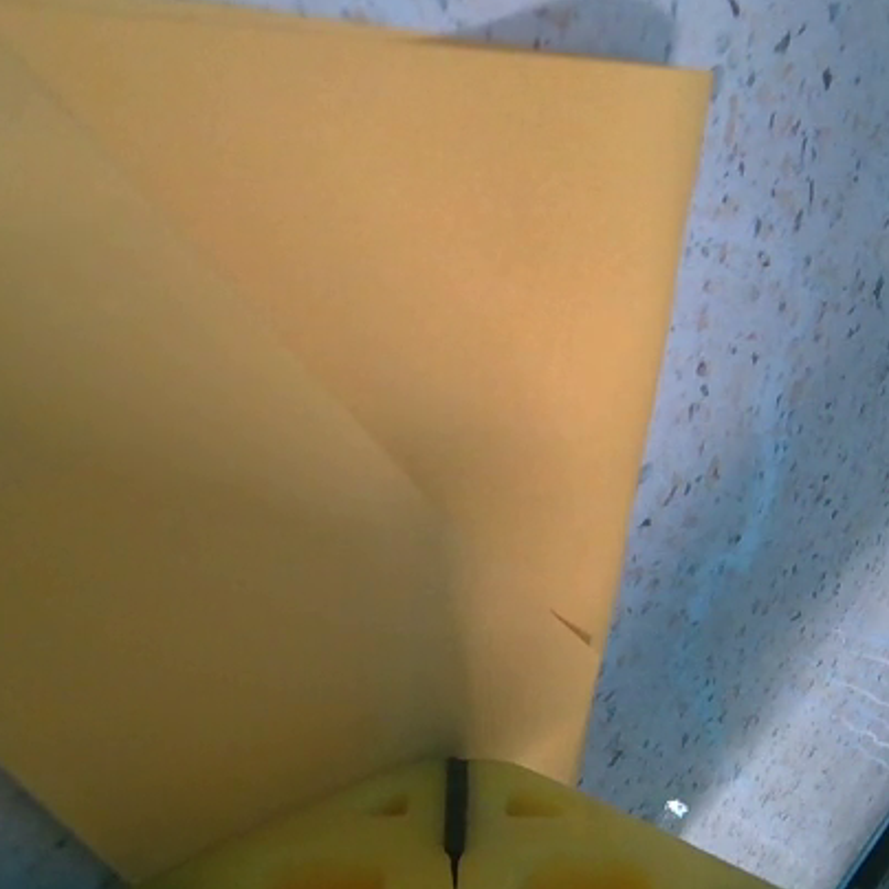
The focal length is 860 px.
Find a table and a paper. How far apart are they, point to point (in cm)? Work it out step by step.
Table: at (885, 361), depth ≈ 15.8 cm
Paper: at (181, 405), depth ≈ 5.4 cm
Difference across the image ≈ 10.0 cm
Depth difference = 15.8 - 5.4 = 10.4 cm
Total distance = sqrt(difference across the image^2 + depth difference^2) = sqrt(10.0^2 + 10.4^2) = 14.4 cm
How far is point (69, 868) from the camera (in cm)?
6.2
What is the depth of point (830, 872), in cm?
35.5
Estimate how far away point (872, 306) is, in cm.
14.2
